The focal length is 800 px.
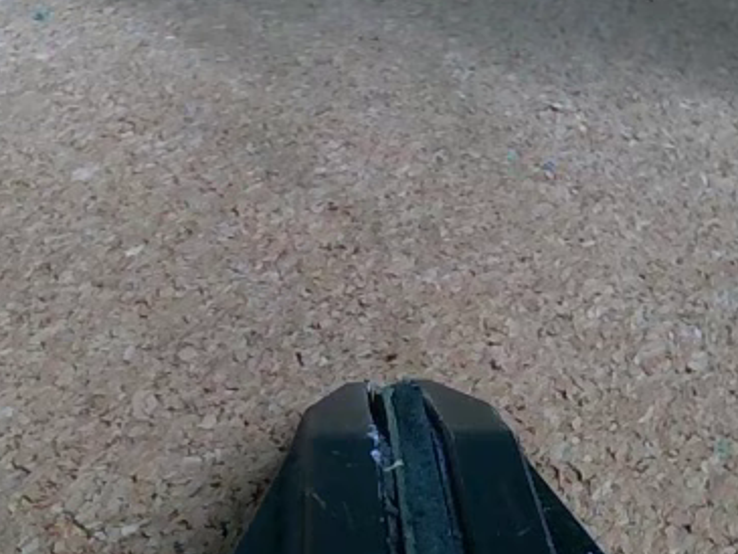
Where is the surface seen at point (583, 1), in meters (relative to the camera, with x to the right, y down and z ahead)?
(0.055, -0.071, 0.216)

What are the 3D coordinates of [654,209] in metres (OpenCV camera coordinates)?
(0.052, -0.012, 0.153)

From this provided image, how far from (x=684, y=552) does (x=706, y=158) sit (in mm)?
92

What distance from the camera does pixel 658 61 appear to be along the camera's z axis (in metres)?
0.195

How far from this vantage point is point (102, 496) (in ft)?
0.320

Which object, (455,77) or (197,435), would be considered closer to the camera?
(197,435)

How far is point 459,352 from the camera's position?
4.79 inches

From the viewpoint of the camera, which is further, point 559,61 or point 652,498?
point 559,61

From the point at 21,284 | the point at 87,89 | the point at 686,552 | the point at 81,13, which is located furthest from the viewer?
the point at 81,13

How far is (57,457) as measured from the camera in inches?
3.97

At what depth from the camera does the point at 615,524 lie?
4.03 inches

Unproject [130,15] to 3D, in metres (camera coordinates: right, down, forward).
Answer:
(-0.057, -0.062, 0.191)

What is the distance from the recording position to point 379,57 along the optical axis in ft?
0.607

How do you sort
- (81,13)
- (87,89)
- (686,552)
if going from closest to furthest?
1. (686,552)
2. (87,89)
3. (81,13)

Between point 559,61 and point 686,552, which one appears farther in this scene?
point 559,61

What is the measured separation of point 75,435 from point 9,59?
0.104 m

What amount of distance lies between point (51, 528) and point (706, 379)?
96 mm

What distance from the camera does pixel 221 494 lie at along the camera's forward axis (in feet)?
0.327

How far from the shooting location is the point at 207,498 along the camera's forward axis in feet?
0.325

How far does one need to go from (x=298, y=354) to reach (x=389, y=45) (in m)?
0.097

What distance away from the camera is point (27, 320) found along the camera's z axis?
0.118m

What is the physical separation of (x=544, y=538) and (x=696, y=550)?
0.045m

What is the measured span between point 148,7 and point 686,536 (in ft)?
0.541
